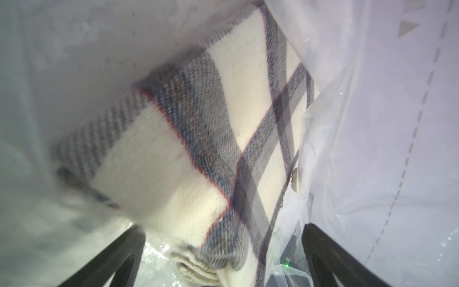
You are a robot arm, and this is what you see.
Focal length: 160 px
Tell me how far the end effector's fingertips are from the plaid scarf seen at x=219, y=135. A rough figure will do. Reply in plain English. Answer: The gap from the gripper tips to the plaid scarf seen at x=219, y=135 is around 6 centimeters.
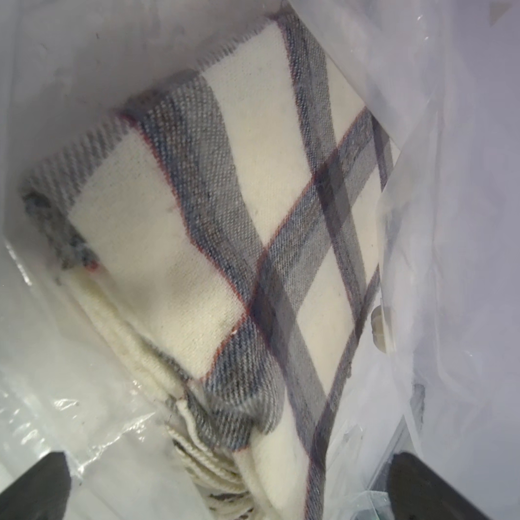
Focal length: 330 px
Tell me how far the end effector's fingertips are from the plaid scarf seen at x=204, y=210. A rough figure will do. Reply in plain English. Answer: The gap from the gripper tips to the plaid scarf seen at x=204, y=210 is around 9 centimeters.
